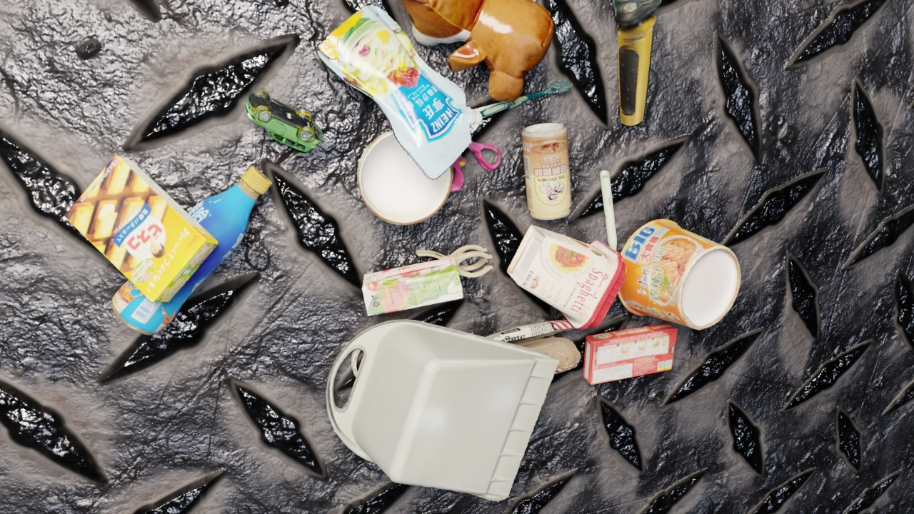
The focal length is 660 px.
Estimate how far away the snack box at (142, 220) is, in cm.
69.0
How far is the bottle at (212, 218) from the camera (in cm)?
73.4
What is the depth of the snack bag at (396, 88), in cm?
73.2
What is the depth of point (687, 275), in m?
0.885
